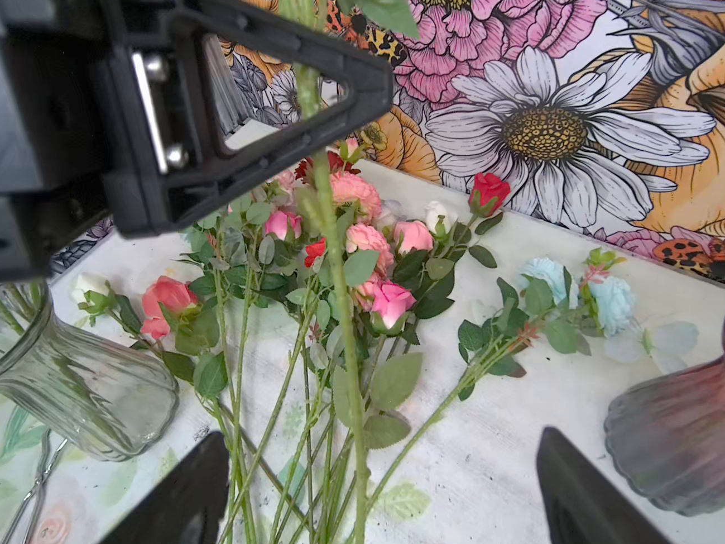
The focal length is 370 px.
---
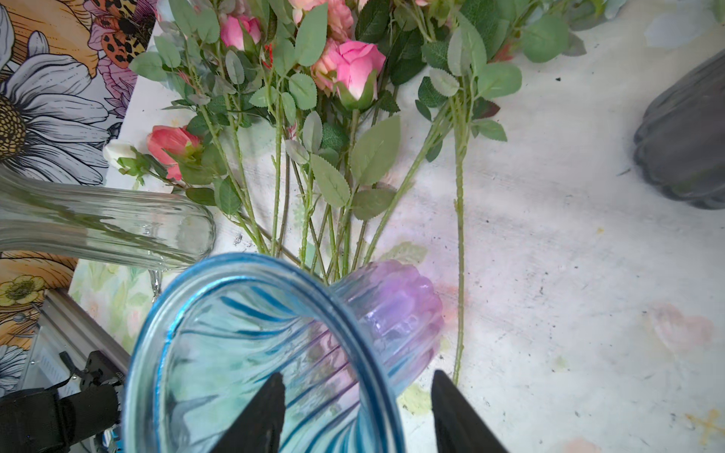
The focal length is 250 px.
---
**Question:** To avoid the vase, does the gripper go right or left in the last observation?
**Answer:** Right

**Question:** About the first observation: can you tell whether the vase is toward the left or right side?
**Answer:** Right

